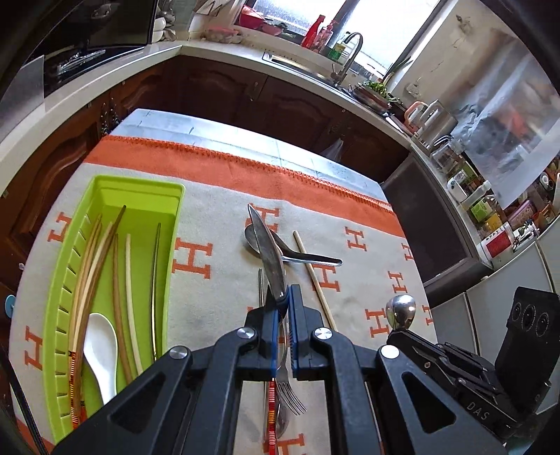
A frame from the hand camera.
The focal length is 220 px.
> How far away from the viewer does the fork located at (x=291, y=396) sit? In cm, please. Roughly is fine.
The camera sees the fork located at (x=291, y=396) at a depth of 18 cm.
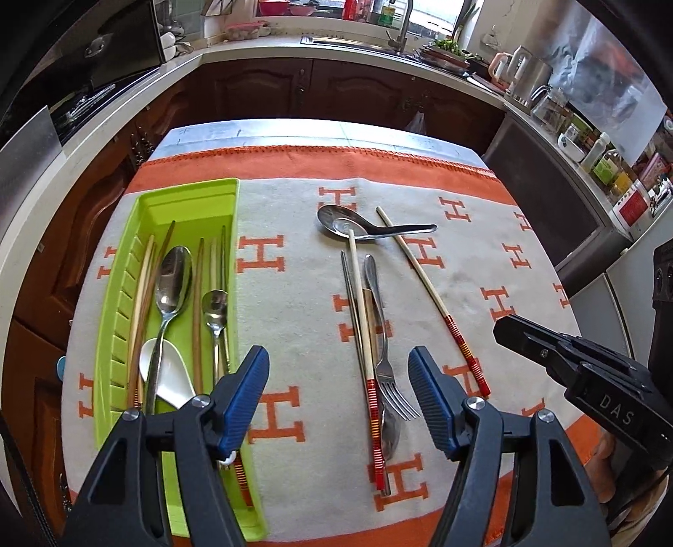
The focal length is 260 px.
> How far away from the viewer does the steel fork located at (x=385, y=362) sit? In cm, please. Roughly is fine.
The camera sees the steel fork located at (x=385, y=362) at a depth of 20 cm.
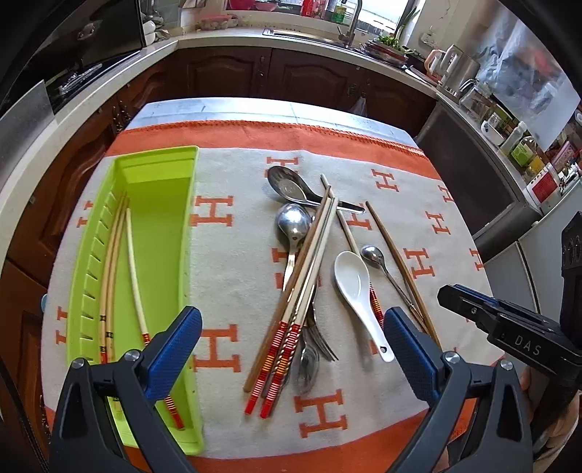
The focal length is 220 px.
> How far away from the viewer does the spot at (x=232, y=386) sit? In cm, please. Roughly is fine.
The camera sees the spot at (x=232, y=386) at a depth of 16 cm.
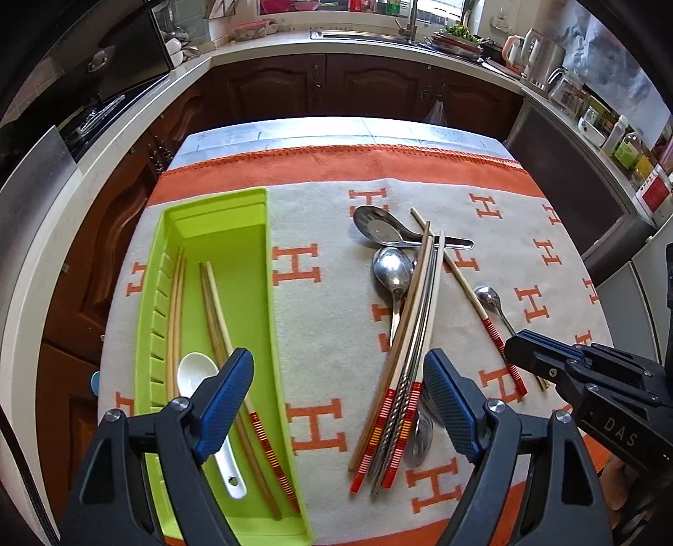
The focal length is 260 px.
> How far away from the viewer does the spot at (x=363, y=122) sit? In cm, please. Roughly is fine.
The camera sees the spot at (x=363, y=122) at a depth of 40 cm.
